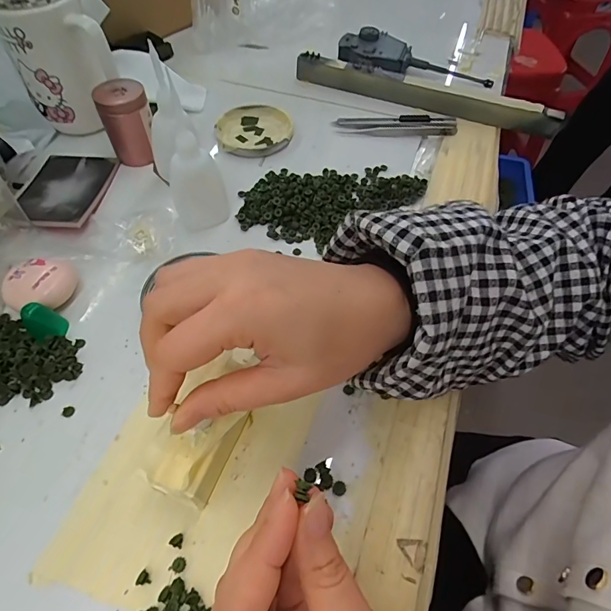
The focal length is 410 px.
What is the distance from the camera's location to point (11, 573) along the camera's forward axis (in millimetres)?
218

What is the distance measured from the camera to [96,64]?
0.375 m

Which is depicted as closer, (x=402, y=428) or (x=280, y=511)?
(x=280, y=511)

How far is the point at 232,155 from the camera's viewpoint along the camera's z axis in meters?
0.417

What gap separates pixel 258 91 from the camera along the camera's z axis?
488 millimetres

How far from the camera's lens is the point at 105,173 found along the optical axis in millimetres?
392

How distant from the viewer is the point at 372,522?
234mm

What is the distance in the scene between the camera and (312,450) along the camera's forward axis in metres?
0.257

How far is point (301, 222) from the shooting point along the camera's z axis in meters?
0.357

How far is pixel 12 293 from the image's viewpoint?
29.5cm

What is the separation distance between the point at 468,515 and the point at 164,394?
286 millimetres

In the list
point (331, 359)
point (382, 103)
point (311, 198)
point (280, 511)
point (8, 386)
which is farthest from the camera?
point (382, 103)

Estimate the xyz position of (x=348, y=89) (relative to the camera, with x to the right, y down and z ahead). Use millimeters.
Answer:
(51, -257, 489)

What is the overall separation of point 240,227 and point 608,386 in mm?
417

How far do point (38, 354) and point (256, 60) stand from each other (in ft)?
1.493

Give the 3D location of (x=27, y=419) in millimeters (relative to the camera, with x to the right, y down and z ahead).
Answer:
(-178, 73, 264)

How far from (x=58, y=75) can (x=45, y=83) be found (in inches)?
0.63

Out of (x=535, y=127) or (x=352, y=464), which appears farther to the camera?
(x=535, y=127)

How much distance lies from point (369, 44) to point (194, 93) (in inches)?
8.59

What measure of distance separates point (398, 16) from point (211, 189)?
991 mm

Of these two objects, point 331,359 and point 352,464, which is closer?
point 331,359

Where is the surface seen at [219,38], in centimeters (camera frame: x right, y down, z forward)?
(-11.4, -35.0, 54.1)

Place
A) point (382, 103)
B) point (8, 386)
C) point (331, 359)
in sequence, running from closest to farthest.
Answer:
point (331, 359)
point (8, 386)
point (382, 103)
